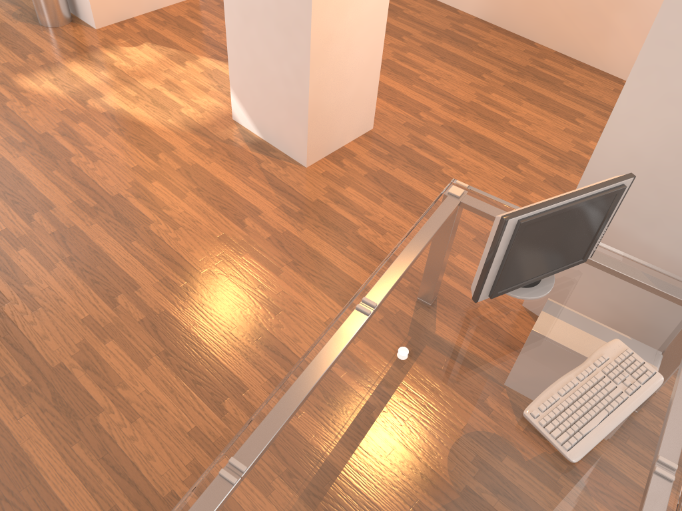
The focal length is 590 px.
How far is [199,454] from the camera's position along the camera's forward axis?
234 cm

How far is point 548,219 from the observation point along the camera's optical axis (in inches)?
69.2

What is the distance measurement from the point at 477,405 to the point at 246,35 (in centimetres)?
255

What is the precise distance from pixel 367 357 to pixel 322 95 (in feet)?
6.49

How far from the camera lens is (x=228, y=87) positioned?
166 inches

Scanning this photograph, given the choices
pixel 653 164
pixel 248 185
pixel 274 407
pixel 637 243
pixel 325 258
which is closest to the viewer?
pixel 274 407

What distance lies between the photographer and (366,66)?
11.6 feet

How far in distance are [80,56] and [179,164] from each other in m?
1.54

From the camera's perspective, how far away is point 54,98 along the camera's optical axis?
397 cm

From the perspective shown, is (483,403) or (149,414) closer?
(483,403)

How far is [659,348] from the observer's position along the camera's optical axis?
1.92m

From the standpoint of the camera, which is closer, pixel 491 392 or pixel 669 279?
pixel 491 392

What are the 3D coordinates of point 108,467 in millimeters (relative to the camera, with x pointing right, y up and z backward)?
(-900, -820, -2284)

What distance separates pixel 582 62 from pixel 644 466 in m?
4.01

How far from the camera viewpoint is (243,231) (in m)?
3.22

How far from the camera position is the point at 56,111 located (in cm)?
386

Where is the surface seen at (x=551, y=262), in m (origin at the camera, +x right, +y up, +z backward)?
(0.70, -0.02, -1.97)

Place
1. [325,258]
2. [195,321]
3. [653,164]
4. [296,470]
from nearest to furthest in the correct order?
[296,470], [653,164], [195,321], [325,258]

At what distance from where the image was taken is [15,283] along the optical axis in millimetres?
2868

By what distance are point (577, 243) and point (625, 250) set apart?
1.86 feet

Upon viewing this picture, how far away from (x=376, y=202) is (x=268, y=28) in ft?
3.71

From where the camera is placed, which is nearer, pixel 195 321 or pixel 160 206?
pixel 195 321

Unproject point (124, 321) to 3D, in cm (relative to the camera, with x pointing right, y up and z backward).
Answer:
(-101, -31, -276)
